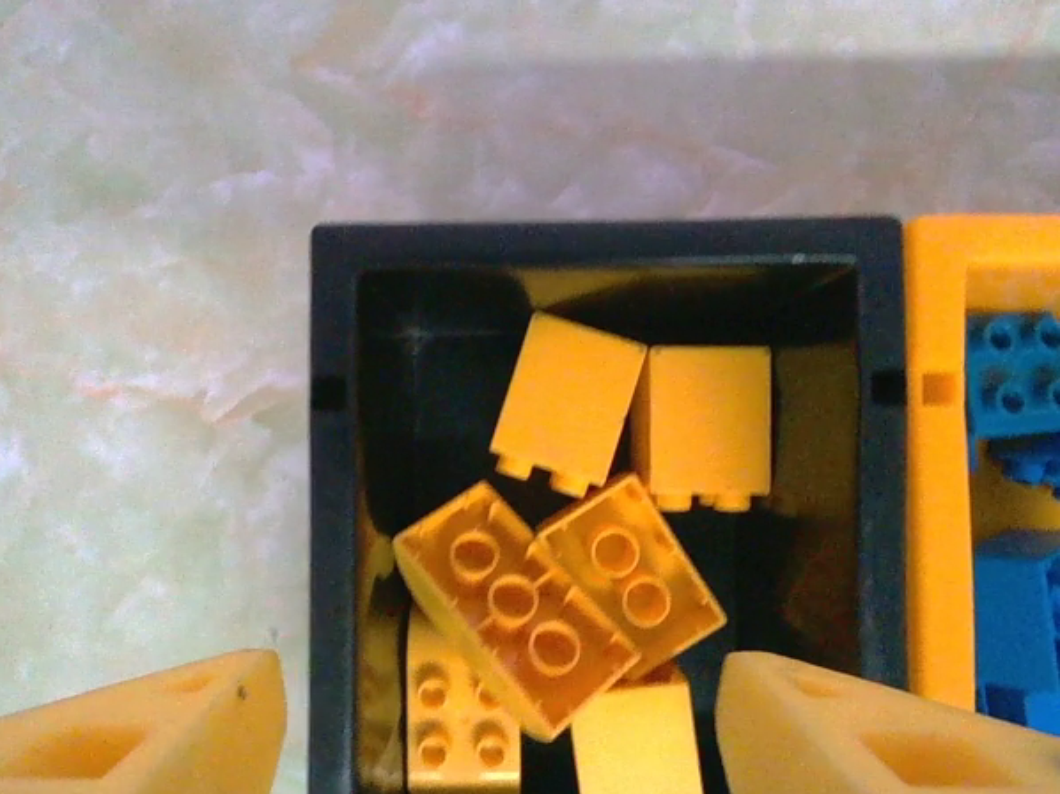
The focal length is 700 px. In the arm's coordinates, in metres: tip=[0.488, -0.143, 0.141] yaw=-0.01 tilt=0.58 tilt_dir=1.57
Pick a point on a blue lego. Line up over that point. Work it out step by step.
Blue lego: pixel (1011, 346)
Where the gripper would land: (505, 559)
Offset right in the picture ≈ 0.127 m
Offset up in the picture ≈ 0.056 m
Picture right, in the arm's axes = (cos(yaw), sin(yaw)) = (cos(-0.01), sin(-0.01)) = (1.000, -0.010)
Picture up, in the arm's axes = (-sin(yaw), cos(yaw)) = (0.010, 1.000)
Move = offset right × picture right + offset up × picture up = 0.127 × (1.000, -0.010) + 0.056 × (0.010, 1.000) = (0.128, 0.055) m
Goal = tip + move = (0.488, -0.143) + (0.128, 0.055) = (0.616, -0.088) m
Distance to move = √(0.128² + 0.055²) = 0.139 m
Lined up to begin with (within 0.02 m)? 0.139 ≥ 0.02, so no
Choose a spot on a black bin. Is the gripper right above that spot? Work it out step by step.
Black bin: pixel (773, 273)
Where the gripper would land: (505, 559)
Offset right in the picture ≈ 0.055 m
Offset up in the picture ≈ 0.065 m
Picture right, in the arm's axes = (cos(yaw), sin(yaw)) = (cos(-0.01), sin(-0.01)) = (1.000, -0.010)
Picture up, in the arm's axes = (-sin(yaw), cos(yaw)) = (0.010, 1.000)
Move = offset right × picture right + offset up × picture up = 0.055 × (1.000, -0.010) + 0.065 × (0.010, 1.000) = (0.056, 0.064) m
Goal = tip + move = (0.488, -0.143) + (0.056, 0.064) = (0.544, -0.079) m
Distance to move = √(0.056² + 0.064²) = 0.085 m
Lined up (within 0.02 m)? 0.085 ≥ 0.02, so no
